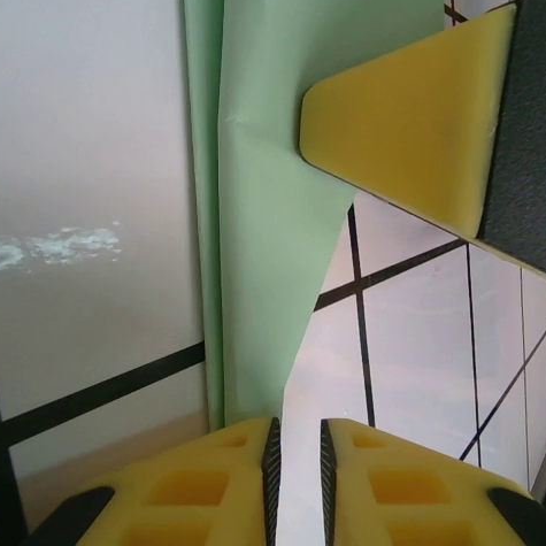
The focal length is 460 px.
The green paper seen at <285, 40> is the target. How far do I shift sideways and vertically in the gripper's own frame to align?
Left by 4mm, then up by 74mm.
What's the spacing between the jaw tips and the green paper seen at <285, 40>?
~84mm.
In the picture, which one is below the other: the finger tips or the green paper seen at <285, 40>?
The finger tips.
